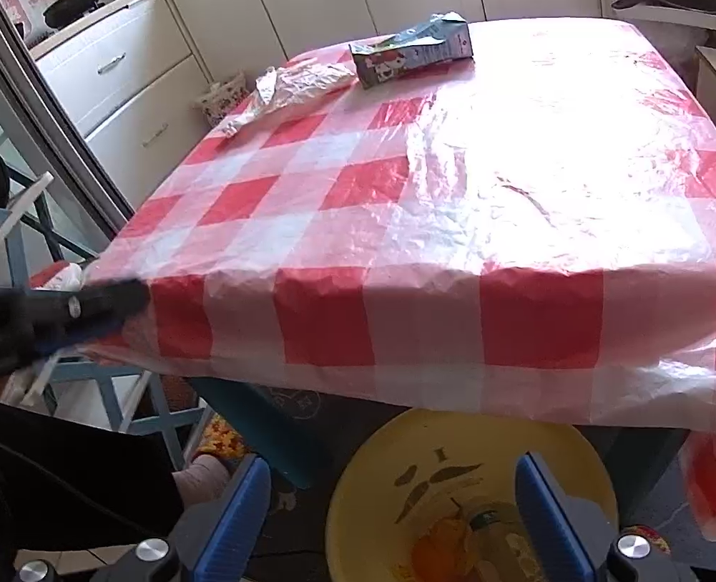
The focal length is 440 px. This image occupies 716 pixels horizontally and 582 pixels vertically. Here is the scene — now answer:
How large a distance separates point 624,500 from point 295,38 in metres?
1.66

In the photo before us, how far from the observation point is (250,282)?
0.815 feet

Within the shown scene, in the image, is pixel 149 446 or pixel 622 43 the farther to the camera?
pixel 149 446

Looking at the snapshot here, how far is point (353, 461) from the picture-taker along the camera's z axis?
1.119 ft

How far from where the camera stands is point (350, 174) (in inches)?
11.90

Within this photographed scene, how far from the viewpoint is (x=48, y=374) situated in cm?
46.5

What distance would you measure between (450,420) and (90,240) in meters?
0.67

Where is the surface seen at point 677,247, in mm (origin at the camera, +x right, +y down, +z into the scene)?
(145, -25, 164)

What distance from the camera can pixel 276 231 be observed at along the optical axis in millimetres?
279

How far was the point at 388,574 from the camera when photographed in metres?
0.34

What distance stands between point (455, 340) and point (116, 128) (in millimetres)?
1515

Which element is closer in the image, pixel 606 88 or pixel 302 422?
pixel 606 88

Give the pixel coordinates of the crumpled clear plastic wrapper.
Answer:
(303, 84)

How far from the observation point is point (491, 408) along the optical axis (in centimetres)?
20.3

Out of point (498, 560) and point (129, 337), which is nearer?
point (129, 337)

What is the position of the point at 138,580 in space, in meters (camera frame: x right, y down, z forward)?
(-0.042, 0.051, 0.061)

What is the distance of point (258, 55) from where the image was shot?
4.967 feet

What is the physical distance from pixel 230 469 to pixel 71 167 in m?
0.56
